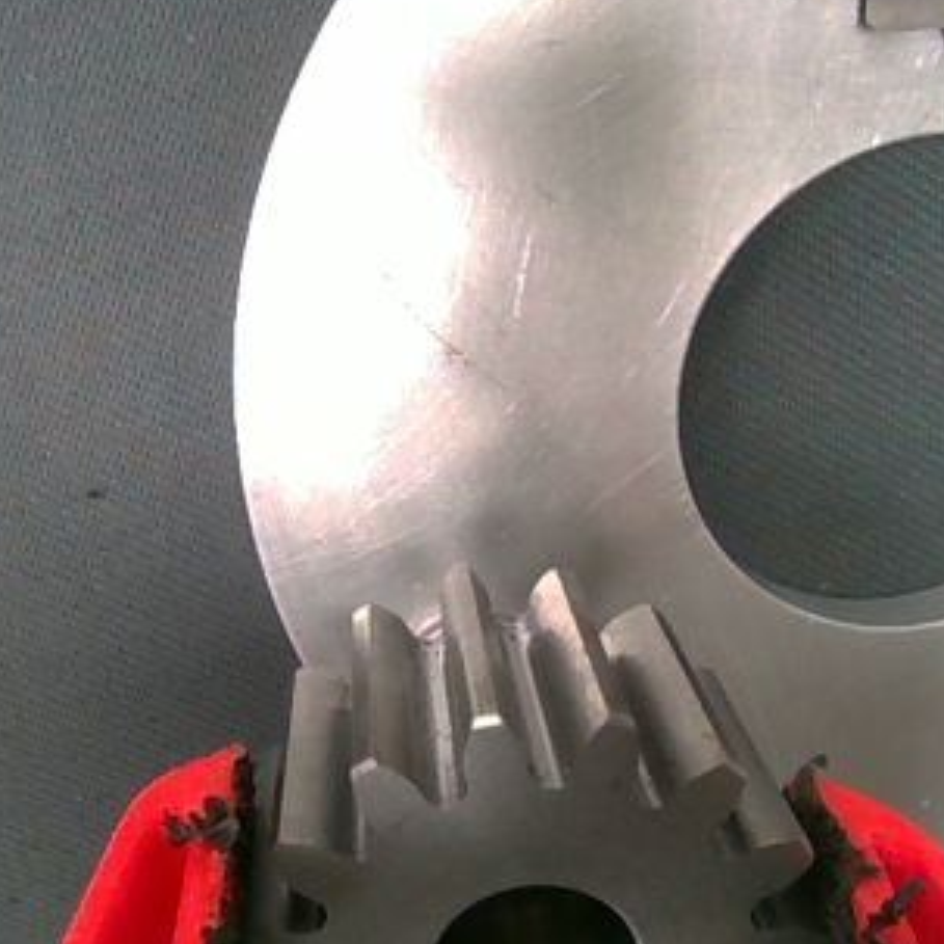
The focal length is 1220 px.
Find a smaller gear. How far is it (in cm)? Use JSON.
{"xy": [518, 923], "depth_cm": 9.2}
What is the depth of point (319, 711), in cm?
9.3
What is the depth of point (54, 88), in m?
0.113
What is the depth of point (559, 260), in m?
0.114
